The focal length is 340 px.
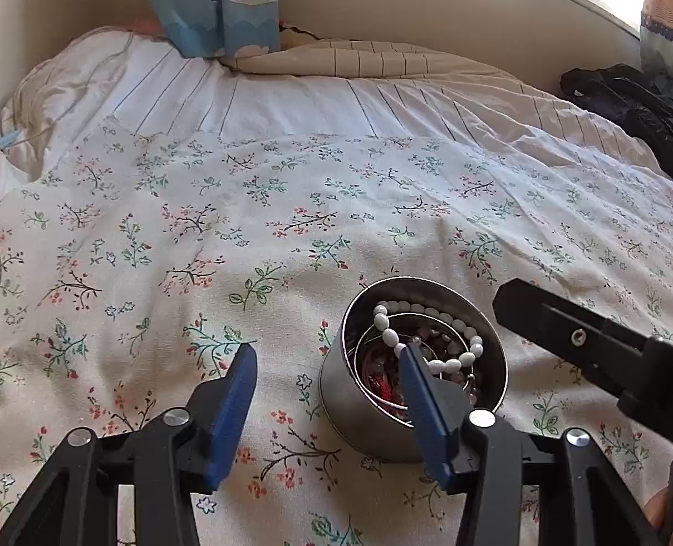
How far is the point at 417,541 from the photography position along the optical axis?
128 mm

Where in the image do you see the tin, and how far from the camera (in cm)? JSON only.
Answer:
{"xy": [362, 415], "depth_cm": 15.2}

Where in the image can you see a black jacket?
(662, 126)

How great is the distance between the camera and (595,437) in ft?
0.532

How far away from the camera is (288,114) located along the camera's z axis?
526mm

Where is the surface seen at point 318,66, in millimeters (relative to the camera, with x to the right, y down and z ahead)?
(-37, -469, 678)

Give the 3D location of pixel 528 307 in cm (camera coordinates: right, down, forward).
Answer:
(6.9, 1.3, 11.0)

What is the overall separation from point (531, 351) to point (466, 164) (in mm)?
282

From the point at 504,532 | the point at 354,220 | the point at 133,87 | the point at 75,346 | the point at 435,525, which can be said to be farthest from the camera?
the point at 133,87

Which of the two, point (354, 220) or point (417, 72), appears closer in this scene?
point (354, 220)

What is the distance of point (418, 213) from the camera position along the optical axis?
0.303 metres

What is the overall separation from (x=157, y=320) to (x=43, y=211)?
0.218 meters

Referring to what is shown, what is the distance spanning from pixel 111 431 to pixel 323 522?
13.9 cm

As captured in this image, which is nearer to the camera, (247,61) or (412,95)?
(412,95)

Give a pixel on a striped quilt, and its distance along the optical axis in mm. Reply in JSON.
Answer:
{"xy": [328, 98], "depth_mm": 582}

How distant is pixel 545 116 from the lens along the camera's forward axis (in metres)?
0.595

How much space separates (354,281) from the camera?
0.243 metres

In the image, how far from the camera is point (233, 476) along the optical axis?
14.0 cm

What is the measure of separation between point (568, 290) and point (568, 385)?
0.268 ft

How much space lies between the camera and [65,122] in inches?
13.96
